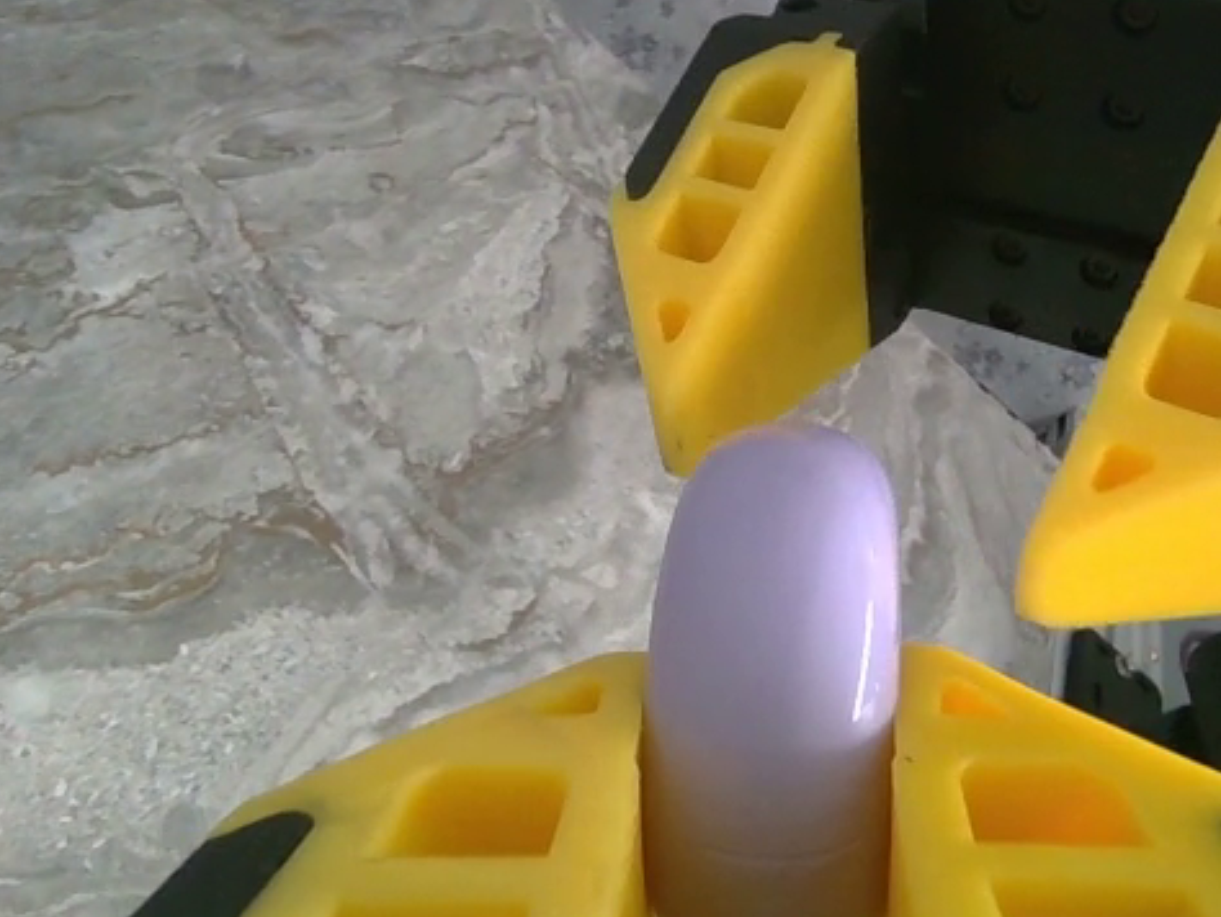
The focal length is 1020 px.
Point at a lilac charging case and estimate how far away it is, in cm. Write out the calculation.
Pixel: (776, 593)
Endpoints: (648, 681), (898, 696)
Apparent size = sqrt((898 - 648)^2 + (696 - 681)^2) = 250 px
Actual size: about 1.9 cm
Distance from the camera = focal length * actual size / apparent size = 1020 * 1.9 / 250 = 7.8 cm
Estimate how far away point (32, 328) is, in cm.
33.3
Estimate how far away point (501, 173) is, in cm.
52.1
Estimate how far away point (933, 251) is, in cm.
18.5
